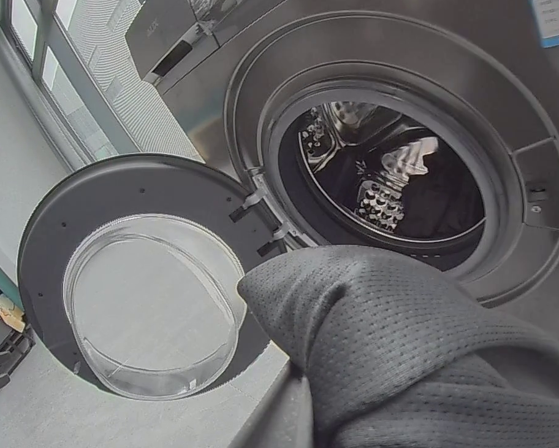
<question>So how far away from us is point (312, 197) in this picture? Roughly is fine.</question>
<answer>About 53 centimeters.</answer>
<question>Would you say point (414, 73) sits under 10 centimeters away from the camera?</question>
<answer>no</answer>
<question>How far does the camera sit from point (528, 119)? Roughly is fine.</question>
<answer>20 centimeters, roughly.</answer>
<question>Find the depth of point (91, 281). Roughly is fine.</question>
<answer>Approximately 46 centimeters.</answer>
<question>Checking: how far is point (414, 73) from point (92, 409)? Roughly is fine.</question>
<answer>Approximately 158 centimeters.</answer>
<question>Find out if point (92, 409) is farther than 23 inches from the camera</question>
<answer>yes</answer>
